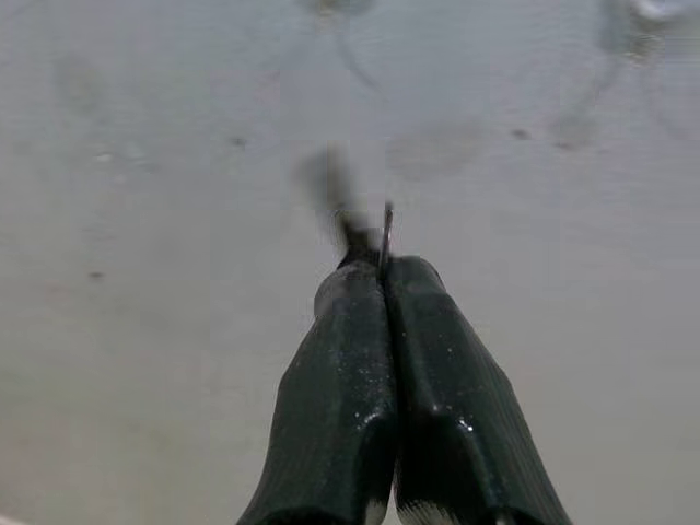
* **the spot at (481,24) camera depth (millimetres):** 330
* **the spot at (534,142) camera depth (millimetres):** 351
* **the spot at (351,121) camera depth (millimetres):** 382
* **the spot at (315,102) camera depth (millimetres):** 385
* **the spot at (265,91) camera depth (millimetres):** 394
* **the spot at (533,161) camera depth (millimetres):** 356
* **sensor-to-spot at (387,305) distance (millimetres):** 79
